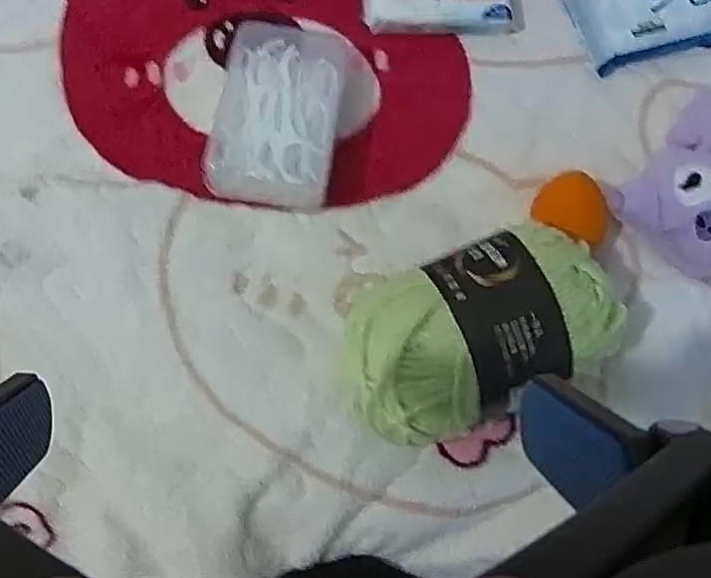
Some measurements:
the depth at the spot at pixel (122, 563)?
1) 12.5 inches
2) 18.7 inches
3) 8.3 inches
1) 12.5 inches
Could you figure out which of the spot at pixel (529, 83) and the spot at pixel (444, 303) is farther away?
1) the spot at pixel (444, 303)
2) the spot at pixel (529, 83)
2) the spot at pixel (529, 83)
Looking at this photo, what's the depth of the spot at pixel (164, 362)?
1) 13.5 inches
2) 27.9 inches
1) 13.5 inches
In the actual world, the spot at pixel (529, 83) is how far from the spot at pixel (307, 517)?
1) 3.6 inches
2) 7.1 inches
3) 10.0 inches
4) 5.1 inches
3) 10.0 inches
